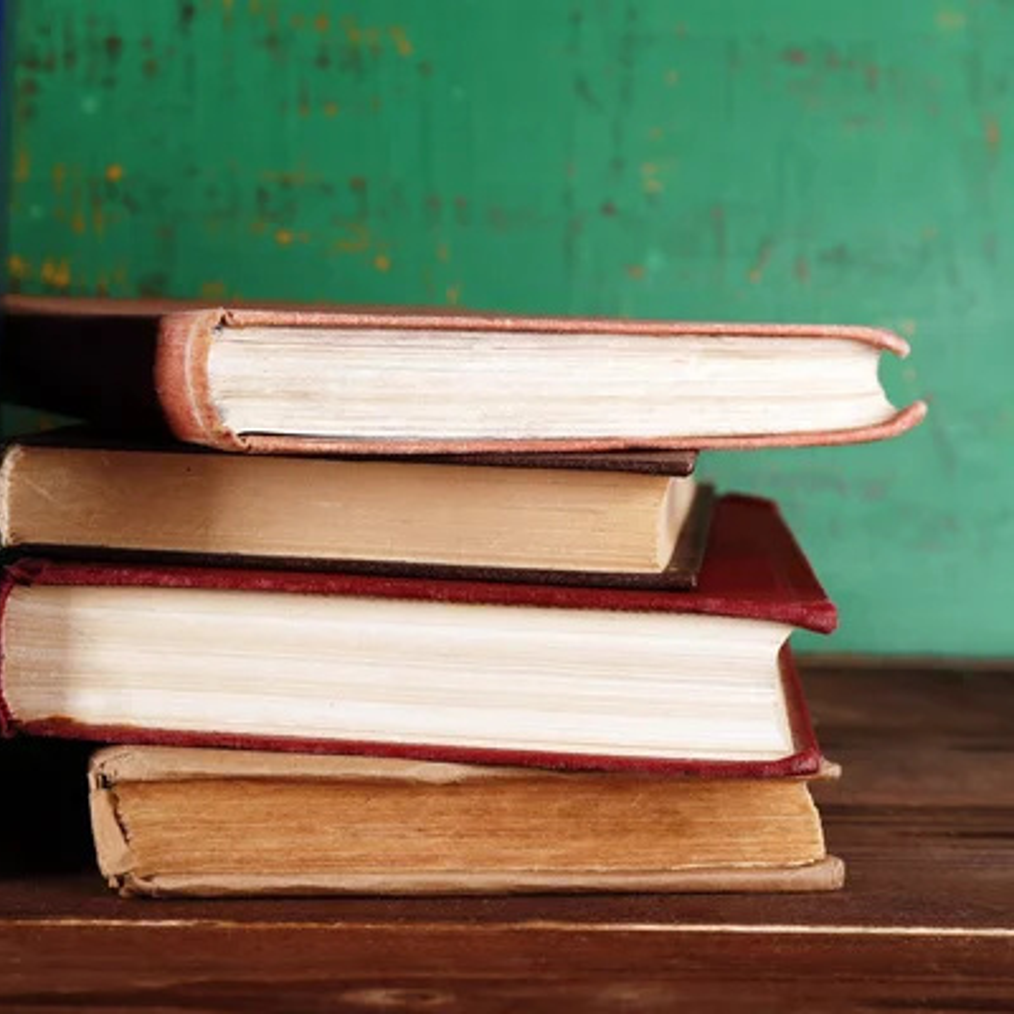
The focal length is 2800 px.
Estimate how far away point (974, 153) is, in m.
0.62
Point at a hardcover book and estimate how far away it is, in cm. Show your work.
Pixel: (442, 381)
Edge pixels: (1, 358), (921, 404)
Span in the image = sqrt((921 - 1)^2 + (404 - 358)^2) = 921 px
True span ≈ 15.0 cm
Depth = focal length * true span / span in the image = 2800 * 15.0 / 921 = 45.6 cm
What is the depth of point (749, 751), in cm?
46.1
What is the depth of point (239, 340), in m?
0.45
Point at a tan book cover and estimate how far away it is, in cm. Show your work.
Pixel: (439, 827)
Edge pixels: (95, 817), (820, 837)
Span in the image = sqrt((820 - 95)^2 + (837 - 817)^2) = 725 px
True span ≈ 12.0 cm
Depth = focal length * true span / span in the image = 2800 * 12.0 / 725 = 46.3 cm
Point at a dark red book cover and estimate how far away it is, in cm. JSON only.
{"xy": [721, 586], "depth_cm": 47.4}
